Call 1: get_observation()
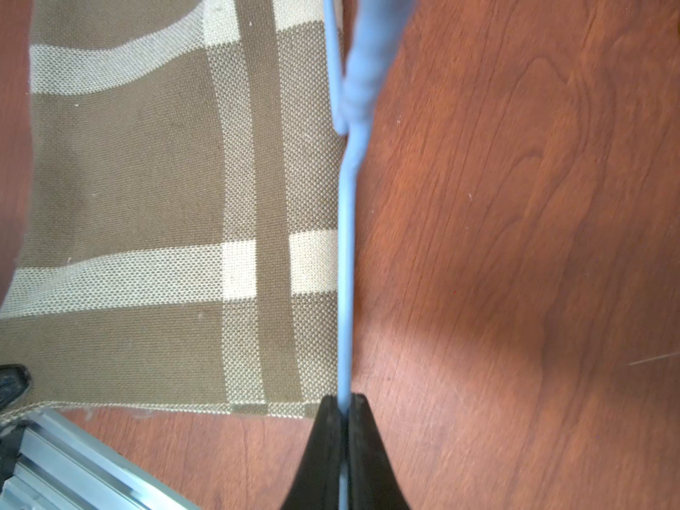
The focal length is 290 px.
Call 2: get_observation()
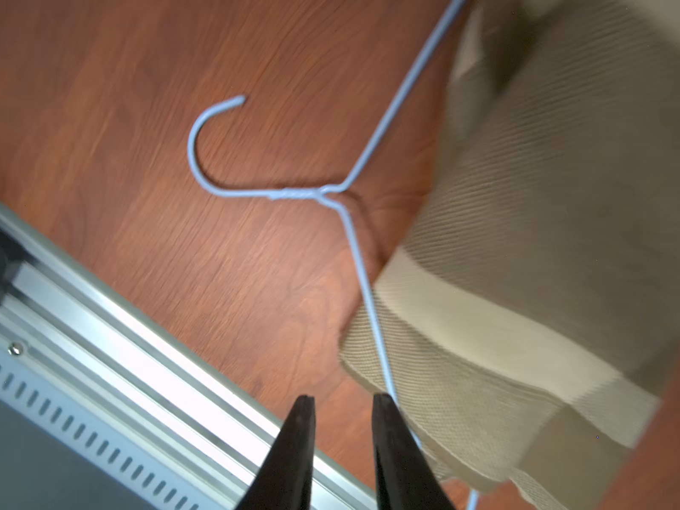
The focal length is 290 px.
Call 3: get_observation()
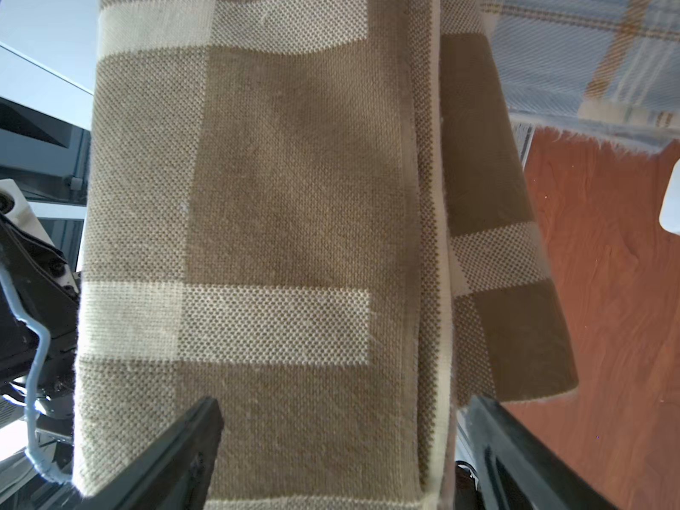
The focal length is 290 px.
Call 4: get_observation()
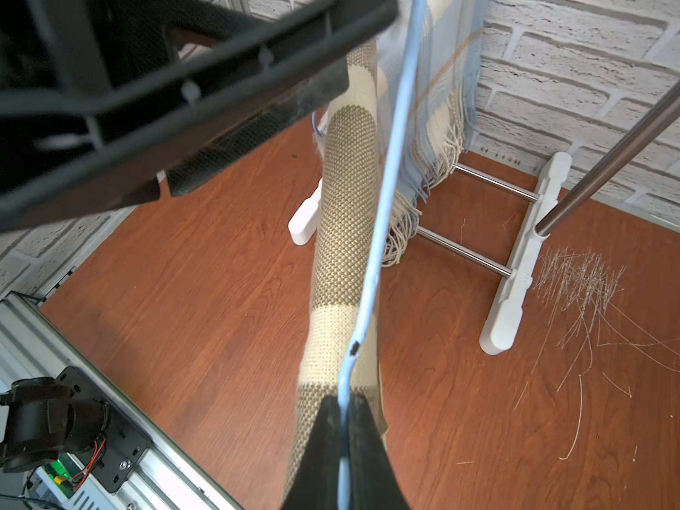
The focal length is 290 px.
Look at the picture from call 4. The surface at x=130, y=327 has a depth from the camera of 52.0 cm.
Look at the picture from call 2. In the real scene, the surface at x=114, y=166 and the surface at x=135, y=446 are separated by 20.4 cm, point to point.
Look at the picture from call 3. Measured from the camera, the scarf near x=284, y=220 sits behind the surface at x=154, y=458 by 4.8 cm.
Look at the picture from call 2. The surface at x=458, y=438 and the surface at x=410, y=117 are 18.7 cm apart.
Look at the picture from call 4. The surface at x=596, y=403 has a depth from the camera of 41.1 cm.
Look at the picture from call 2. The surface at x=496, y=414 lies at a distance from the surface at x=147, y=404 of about 25.1 cm.
